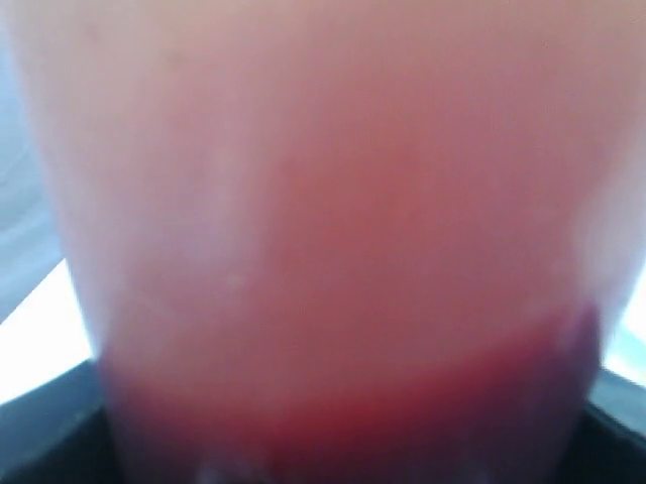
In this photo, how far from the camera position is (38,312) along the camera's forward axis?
1.305 ft

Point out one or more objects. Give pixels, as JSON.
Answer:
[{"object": "darker red sauce", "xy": [343, 425]}]

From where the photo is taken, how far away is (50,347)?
14.74 inches

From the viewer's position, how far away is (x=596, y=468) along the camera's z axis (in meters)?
0.076

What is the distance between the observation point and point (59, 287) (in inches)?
15.90

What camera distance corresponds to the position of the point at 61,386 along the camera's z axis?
80 millimetres

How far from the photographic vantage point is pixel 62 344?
37.3cm

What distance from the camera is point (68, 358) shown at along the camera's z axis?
364 mm
